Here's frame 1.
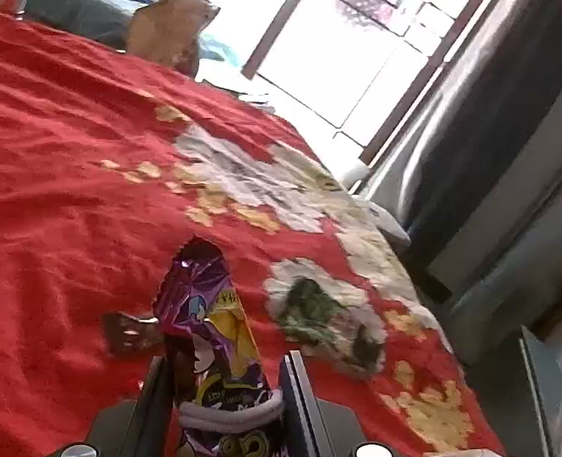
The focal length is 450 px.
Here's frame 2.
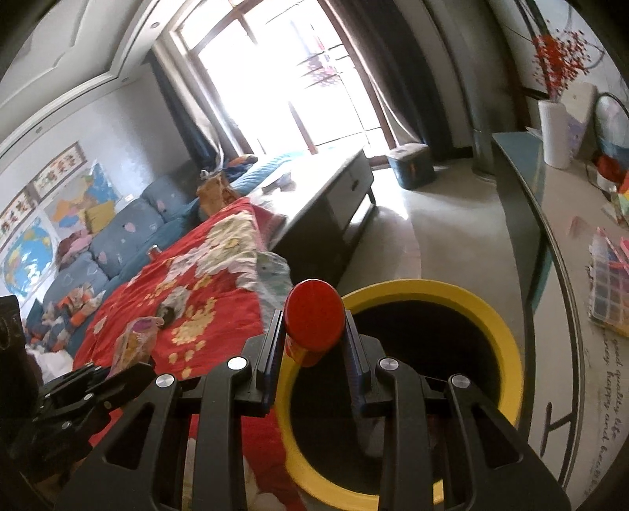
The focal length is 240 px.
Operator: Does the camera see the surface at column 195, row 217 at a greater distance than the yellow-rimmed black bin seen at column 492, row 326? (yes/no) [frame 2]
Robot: yes
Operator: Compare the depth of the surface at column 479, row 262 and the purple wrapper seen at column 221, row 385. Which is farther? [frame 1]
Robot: the surface at column 479, row 262
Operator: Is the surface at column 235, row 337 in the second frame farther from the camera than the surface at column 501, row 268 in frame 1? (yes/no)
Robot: no
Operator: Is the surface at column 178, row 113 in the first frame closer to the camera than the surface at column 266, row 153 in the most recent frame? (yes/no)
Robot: yes
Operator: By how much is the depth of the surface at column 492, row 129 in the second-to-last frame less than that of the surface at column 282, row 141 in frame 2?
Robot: 62 cm
